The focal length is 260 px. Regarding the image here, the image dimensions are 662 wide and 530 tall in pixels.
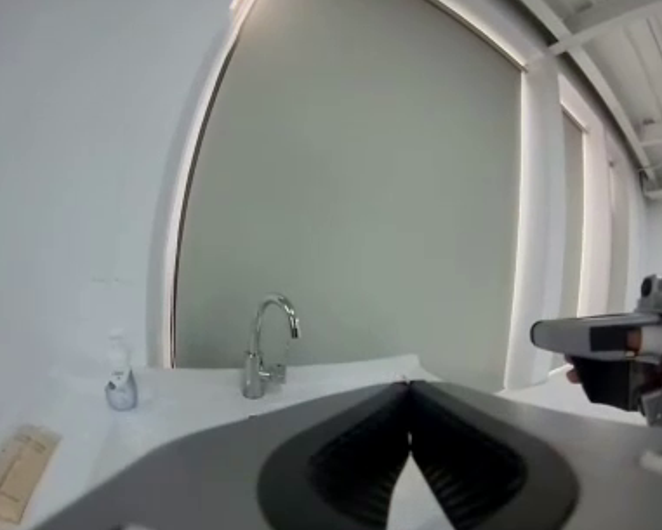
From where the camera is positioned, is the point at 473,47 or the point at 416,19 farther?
the point at 473,47

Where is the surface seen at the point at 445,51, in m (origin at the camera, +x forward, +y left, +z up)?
(0.957, -0.492, 1.043)

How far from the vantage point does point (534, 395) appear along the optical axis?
37.86 inches

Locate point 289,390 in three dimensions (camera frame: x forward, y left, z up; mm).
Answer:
(630, 112, -307)

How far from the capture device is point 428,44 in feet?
3.041

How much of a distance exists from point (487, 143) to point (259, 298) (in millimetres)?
1219

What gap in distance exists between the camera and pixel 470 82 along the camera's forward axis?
1.009 meters

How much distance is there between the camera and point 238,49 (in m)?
0.727

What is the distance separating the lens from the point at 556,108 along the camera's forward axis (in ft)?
3.500

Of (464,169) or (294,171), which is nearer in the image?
(294,171)

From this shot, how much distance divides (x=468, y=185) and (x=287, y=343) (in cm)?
97.4

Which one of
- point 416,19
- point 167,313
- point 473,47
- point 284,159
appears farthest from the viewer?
point 473,47

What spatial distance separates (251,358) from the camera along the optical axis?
58.4cm

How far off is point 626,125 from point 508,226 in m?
2.055

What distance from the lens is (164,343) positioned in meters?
0.693

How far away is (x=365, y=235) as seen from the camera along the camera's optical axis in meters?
0.877

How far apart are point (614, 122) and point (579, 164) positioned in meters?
0.818

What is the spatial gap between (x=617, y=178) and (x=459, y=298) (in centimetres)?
270.3

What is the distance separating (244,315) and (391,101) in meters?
0.910

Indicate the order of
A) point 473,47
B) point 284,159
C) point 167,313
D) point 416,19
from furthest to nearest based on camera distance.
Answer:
point 473,47
point 416,19
point 284,159
point 167,313

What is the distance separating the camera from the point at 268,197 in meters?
0.784

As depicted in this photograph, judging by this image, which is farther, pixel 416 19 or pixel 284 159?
pixel 416 19

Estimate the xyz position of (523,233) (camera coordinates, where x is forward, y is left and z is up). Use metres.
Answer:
(1.163, -1.037, 0.172)
